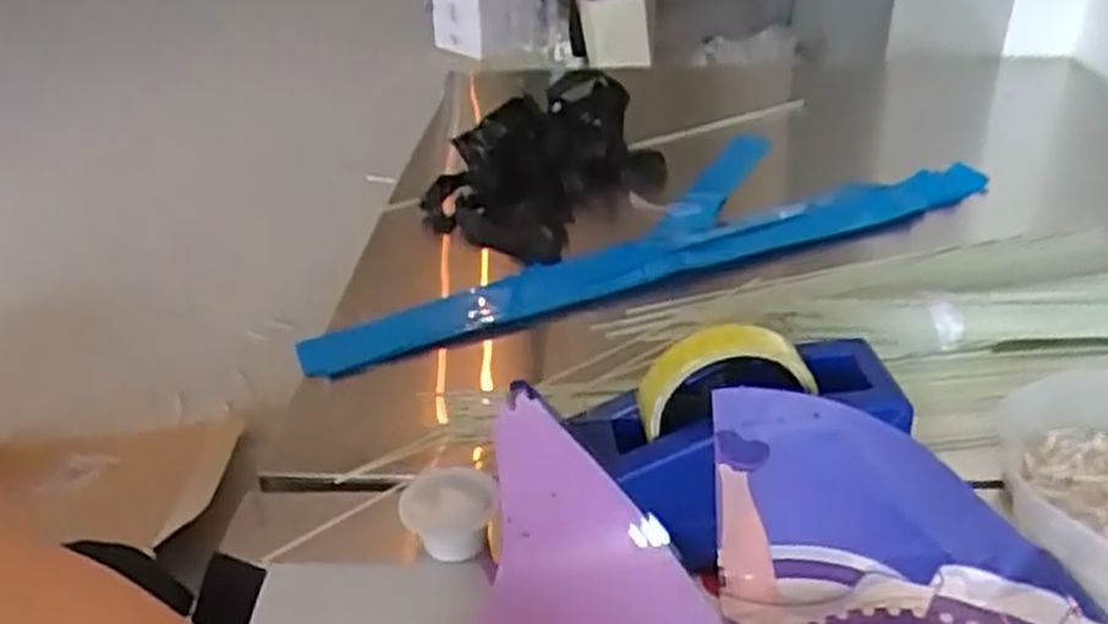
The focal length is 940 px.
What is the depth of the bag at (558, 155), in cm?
87.2
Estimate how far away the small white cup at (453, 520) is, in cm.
52.0
